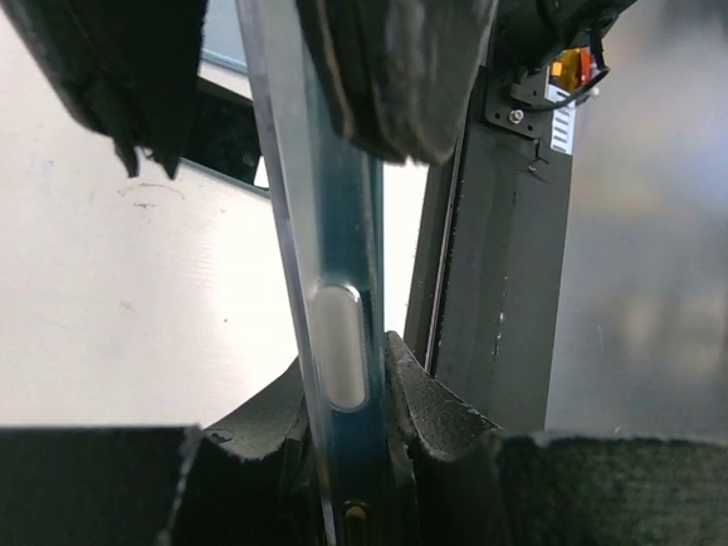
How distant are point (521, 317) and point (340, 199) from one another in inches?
17.66

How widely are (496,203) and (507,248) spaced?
0.046 meters

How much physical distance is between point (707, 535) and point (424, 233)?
17.24 inches

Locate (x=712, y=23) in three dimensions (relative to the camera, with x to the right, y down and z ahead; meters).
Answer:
(0.441, -0.316, 0.627)

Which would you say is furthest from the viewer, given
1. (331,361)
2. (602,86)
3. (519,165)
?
(602,86)

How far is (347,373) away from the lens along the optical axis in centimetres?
7.6

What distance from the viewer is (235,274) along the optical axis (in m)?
0.399

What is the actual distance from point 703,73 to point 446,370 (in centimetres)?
50.8

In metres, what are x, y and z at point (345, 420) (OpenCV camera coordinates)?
(-0.003, 0.024, 0.081)

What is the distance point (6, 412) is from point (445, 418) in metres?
0.373

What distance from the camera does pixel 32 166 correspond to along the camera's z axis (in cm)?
35.7

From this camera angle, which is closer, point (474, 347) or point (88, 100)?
point (88, 100)

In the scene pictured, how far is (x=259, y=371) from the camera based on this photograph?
396 millimetres

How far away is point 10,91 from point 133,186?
0.350ft

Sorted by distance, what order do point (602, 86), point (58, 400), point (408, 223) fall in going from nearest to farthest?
point (58, 400), point (408, 223), point (602, 86)

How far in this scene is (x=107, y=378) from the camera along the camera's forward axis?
1.178 ft

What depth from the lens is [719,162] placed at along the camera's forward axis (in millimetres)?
603

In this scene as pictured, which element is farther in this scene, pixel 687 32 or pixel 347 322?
pixel 687 32

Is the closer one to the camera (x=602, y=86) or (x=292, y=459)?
(x=292, y=459)

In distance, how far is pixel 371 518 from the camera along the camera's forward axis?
0.294 ft

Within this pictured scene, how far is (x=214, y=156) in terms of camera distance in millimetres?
397

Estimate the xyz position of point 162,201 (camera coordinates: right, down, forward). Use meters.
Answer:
(-0.158, -0.056, 0.386)

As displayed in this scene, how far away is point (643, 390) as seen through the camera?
52.2 cm
